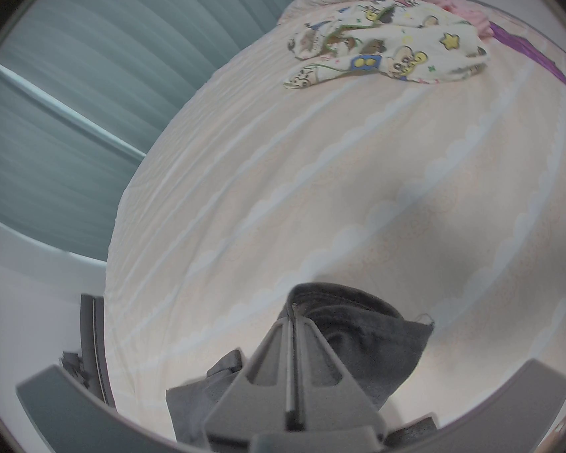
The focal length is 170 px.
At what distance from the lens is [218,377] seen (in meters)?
0.124

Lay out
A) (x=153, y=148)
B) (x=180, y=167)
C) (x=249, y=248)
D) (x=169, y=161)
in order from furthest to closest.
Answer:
(x=153, y=148)
(x=169, y=161)
(x=180, y=167)
(x=249, y=248)

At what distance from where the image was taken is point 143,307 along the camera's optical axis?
0.859ft

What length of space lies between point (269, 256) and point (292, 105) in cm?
20.6

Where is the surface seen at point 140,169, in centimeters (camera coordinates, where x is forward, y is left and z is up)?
(81.9, 84.7, 34.1)

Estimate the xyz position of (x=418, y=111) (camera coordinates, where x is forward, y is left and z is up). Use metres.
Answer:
(0.116, -0.126, 0.109)

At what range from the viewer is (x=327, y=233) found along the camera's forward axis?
128 mm

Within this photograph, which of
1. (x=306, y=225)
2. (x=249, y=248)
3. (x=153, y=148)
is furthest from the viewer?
(x=153, y=148)

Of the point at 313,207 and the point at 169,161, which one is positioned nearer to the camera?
the point at 313,207

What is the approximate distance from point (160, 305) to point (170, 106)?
138.4 cm

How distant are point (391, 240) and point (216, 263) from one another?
0.555ft

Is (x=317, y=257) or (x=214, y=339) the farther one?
(x=214, y=339)

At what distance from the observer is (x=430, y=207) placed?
0.095 metres

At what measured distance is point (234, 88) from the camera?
1.240 feet

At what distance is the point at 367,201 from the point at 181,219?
0.269 m

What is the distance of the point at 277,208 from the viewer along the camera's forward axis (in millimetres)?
162

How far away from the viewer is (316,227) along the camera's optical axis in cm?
13.5

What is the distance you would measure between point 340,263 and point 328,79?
248 mm

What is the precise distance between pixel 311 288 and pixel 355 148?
0.406 ft

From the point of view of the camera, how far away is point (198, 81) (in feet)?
3.037

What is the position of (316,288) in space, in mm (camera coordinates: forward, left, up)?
(111, -22, -42)

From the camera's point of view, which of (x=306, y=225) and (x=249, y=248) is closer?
(x=306, y=225)

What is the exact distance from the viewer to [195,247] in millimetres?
214
